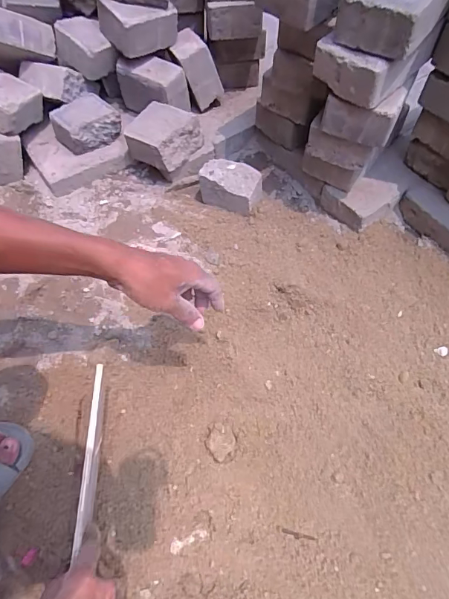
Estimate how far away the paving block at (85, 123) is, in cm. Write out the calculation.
Opposite edges: (56, 138), (116, 109)
Actual size ≈ 13.4 cm
Size in pixels = √((116 - 56)² + (138 - 109)²) = 67 px
Focal length ≈ 420 px
Distance from the camera = focal length · actual size / size in pixels = 420 · 13.4 / 67 = 84.0 cm
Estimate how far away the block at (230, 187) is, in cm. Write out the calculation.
Opposite edges: (199, 187), (262, 187)
Actual size ≈ 12.2 cm
Size in pixels = 262 - 199 = 63 px
Distance from the camera = focal length · actual size / size in pixels = 420 · 12.2 / 63 = 81.3 cm
